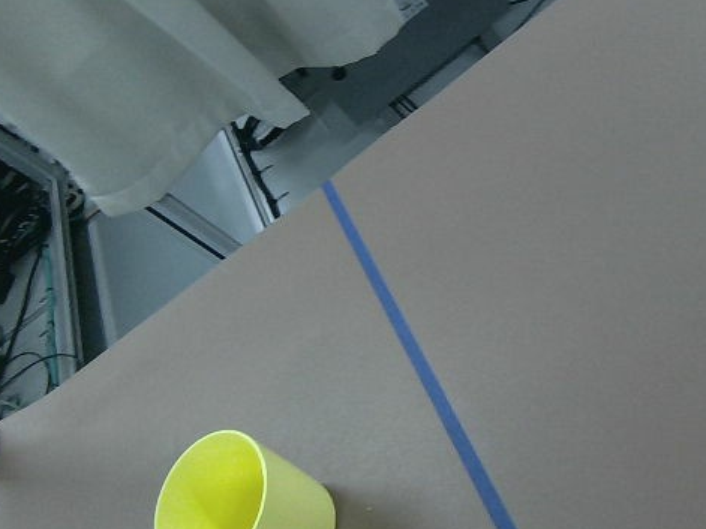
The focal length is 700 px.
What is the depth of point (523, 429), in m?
0.406
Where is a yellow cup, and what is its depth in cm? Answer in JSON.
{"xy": [240, 514], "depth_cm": 42.8}
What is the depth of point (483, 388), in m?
0.431
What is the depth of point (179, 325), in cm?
59.0
